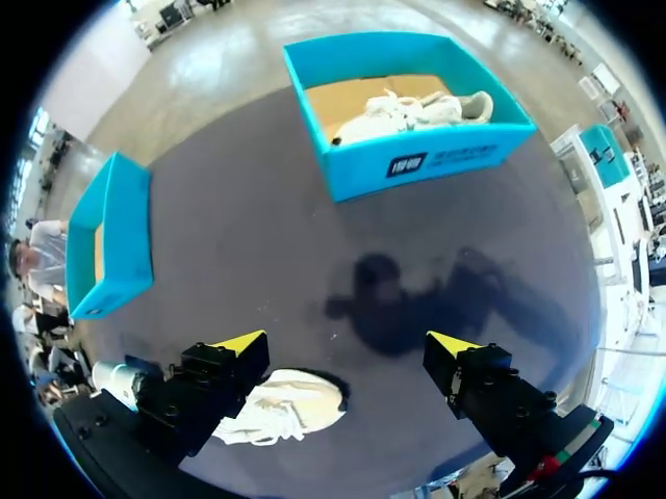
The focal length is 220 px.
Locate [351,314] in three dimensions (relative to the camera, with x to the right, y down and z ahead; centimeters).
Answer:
(0.5, 8.8, 31.9)

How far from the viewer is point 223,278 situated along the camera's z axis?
327 mm

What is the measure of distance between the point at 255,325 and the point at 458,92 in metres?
0.640

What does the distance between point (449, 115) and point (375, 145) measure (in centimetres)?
14.9

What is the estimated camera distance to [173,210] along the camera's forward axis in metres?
0.345

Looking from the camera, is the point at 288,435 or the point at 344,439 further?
the point at 344,439

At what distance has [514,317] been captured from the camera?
31.3 centimetres

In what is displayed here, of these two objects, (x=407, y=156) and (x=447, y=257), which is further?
(x=447, y=257)

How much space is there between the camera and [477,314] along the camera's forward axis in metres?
0.316

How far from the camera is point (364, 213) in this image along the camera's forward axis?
1.111 ft

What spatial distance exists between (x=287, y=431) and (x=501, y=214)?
505 mm

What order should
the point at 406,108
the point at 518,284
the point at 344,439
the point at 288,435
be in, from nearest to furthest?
the point at 288,435
the point at 406,108
the point at 344,439
the point at 518,284

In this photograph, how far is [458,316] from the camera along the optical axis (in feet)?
1.038

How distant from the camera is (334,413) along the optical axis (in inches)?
9.51

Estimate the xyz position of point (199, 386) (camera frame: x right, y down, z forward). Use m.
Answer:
(-0.050, 0.044, 0.051)

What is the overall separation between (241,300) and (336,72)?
1.603ft

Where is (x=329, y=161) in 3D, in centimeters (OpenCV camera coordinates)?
(-1.9, -10.0, 21.8)

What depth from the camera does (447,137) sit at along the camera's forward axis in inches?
8.85

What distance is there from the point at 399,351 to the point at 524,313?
0.269 m

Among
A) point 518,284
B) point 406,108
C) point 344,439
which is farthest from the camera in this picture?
point 518,284

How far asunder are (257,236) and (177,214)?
20.8cm

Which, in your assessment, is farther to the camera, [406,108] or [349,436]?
[349,436]

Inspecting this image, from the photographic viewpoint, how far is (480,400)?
0.179 ft
